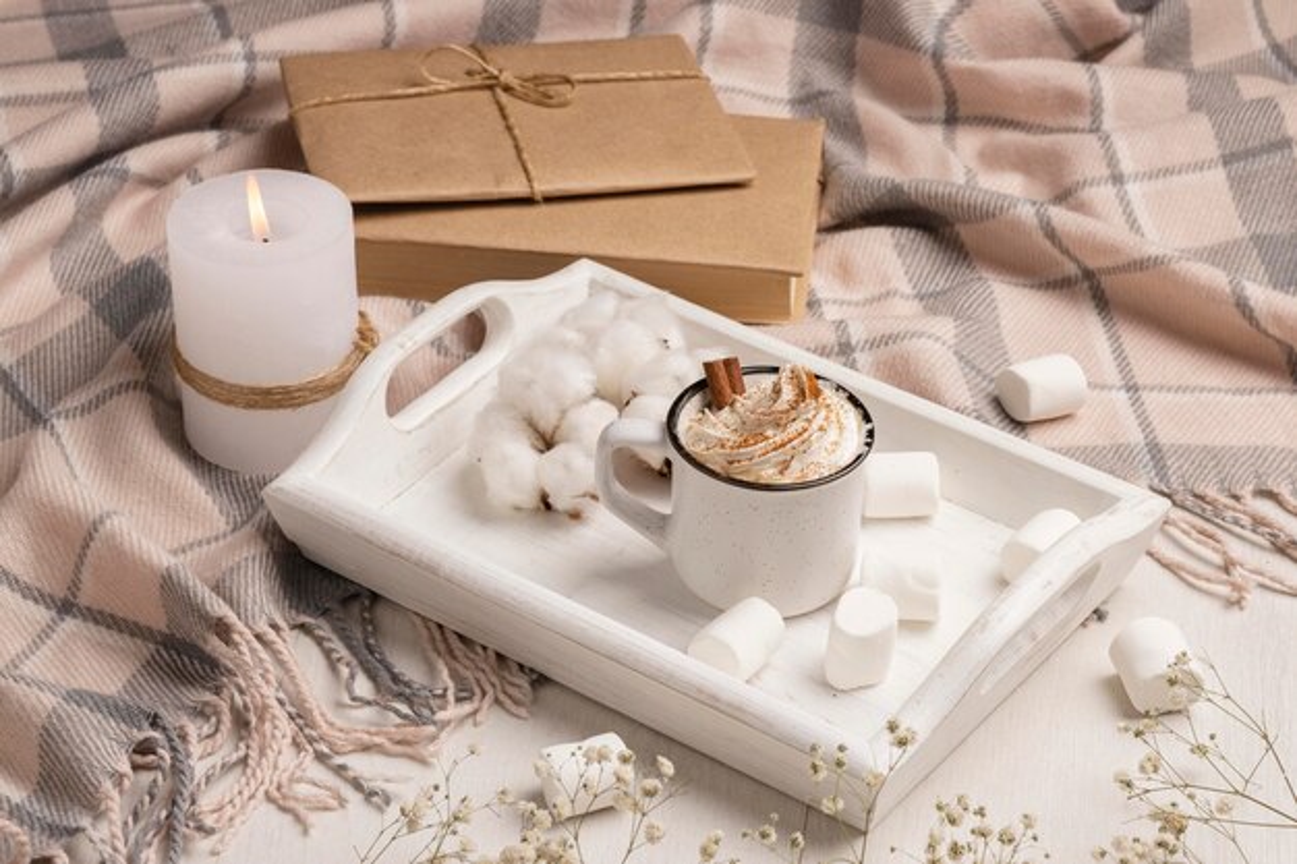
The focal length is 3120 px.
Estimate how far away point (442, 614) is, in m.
1.208
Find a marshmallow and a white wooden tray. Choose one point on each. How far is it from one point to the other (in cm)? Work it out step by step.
Marshmallow: pixel (860, 639), depth ≈ 115.1 cm
White wooden tray: pixel (639, 597), depth ≈ 121.8 cm
Difference across the image ≈ 8.3 cm
Depth difference = 121.8 − 115.1 = 6.7 cm
Straight-line distance = √(difference across the image² + depth difference²) = √(8.3² + 6.7²) = 10.7 cm
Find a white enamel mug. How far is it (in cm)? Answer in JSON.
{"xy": [742, 516], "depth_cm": 117.2}
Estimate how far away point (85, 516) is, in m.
1.237
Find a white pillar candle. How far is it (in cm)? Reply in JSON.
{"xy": [262, 307], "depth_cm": 125.0}
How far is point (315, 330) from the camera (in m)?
1.270
